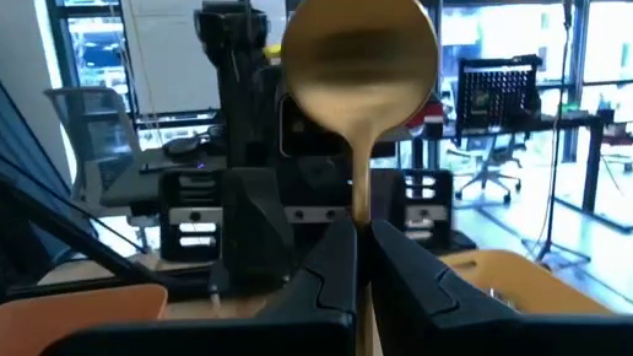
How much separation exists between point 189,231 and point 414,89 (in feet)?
0.601

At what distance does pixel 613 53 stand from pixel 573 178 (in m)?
1.371

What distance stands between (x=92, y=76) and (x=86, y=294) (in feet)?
9.740

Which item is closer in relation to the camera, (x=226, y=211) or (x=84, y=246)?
(x=226, y=211)

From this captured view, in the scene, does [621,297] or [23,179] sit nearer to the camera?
[23,179]

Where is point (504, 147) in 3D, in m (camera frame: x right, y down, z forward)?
(1.590, -0.254, 3.281)

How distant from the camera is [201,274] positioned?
65.1cm

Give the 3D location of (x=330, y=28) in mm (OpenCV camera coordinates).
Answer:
(4, -40, 105)

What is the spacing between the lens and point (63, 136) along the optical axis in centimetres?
282.8

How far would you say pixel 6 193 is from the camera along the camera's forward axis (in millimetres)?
533

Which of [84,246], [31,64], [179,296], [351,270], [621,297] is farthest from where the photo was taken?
[31,64]

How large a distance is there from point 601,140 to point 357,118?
3.378 metres

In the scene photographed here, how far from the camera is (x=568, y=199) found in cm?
312.4

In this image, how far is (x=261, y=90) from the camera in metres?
0.314

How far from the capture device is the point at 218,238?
24.9 cm

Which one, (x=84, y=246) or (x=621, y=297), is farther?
(x=621, y=297)

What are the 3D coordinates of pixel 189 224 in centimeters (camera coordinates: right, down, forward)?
(-7.6, 2.8, 24.4)

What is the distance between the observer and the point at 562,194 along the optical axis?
3204 millimetres

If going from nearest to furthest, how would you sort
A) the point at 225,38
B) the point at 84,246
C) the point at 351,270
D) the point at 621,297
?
the point at 351,270 < the point at 225,38 < the point at 84,246 < the point at 621,297

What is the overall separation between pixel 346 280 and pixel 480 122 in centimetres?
234.5

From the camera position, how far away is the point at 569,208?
9.828 ft

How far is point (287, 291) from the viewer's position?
6.7 centimetres

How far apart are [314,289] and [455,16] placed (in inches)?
150.39
